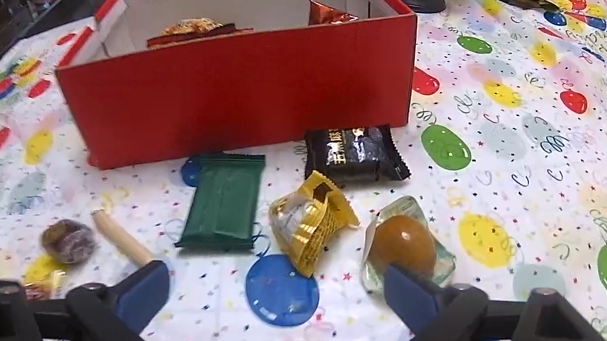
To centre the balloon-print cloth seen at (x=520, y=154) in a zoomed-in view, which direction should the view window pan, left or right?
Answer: right
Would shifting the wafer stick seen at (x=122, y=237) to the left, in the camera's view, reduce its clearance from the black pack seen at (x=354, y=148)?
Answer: no
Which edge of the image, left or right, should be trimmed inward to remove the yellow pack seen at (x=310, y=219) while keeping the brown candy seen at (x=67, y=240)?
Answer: right
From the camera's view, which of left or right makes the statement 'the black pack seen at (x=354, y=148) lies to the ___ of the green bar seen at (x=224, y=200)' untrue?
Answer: left
